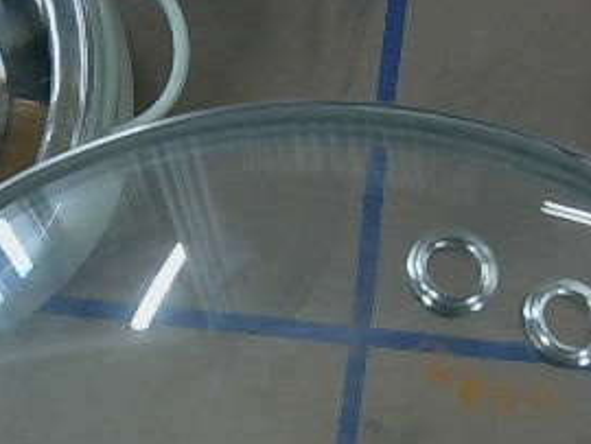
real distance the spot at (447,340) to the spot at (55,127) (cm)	20.3
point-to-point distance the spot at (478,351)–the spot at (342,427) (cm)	7.3
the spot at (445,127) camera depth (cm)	20.5
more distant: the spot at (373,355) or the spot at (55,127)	spot at (373,355)
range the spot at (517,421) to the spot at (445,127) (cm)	31.7
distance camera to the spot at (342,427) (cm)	47.3
